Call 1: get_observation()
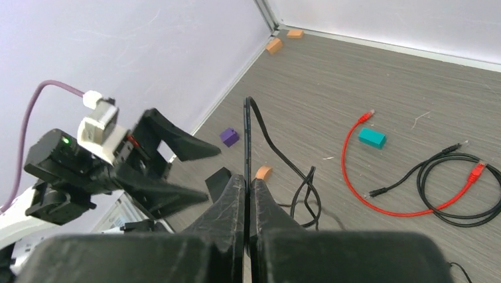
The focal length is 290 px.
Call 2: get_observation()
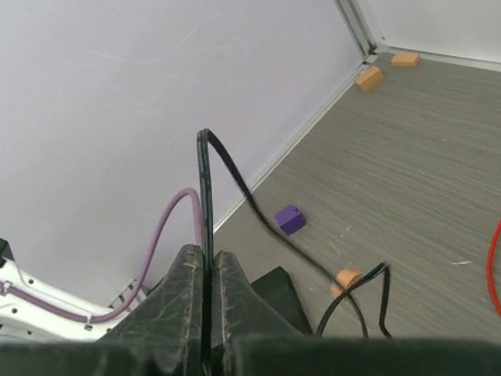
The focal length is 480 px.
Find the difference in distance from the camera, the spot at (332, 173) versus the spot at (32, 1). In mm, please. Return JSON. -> {"estimate_mm": 177}
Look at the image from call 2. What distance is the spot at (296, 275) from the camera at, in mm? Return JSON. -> {"estimate_mm": 786}
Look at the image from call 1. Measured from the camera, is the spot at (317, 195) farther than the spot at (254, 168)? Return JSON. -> {"estimate": false}
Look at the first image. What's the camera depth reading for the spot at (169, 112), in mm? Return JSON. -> {"estimate_mm": 921}
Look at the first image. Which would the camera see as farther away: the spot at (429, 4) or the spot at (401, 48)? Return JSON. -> {"estimate": "spot at (401, 48)"}
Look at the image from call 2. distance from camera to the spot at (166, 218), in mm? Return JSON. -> {"estimate_mm": 964}
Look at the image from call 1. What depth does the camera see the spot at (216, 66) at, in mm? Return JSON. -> {"estimate_mm": 962}
